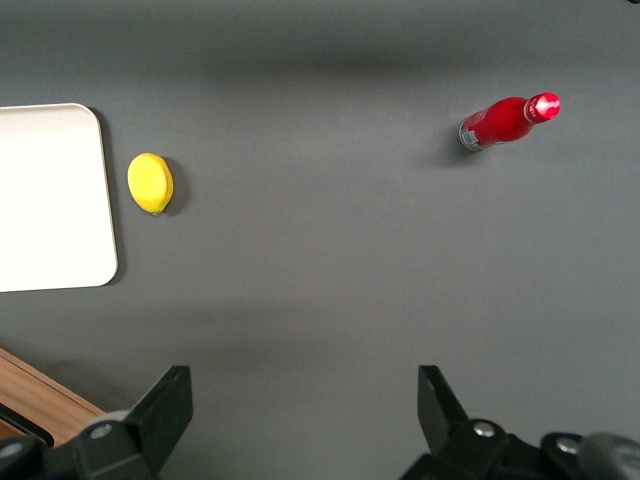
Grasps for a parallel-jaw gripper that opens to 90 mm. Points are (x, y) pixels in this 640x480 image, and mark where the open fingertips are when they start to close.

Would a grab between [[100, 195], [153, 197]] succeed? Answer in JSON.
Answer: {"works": false, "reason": "finger_hits_object"}

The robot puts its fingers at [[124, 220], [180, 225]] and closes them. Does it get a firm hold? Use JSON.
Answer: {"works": false, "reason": "misses"}

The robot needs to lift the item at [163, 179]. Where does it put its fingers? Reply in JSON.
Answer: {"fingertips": [[124, 183], [185, 182]]}

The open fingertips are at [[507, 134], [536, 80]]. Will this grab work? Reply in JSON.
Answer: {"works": true}

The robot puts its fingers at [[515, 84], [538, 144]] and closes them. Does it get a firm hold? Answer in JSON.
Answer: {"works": true}

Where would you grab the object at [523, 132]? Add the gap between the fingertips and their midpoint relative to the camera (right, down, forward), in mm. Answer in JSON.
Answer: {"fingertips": [[518, 92], [530, 136]], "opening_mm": 50, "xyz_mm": [219, -138, 418]}

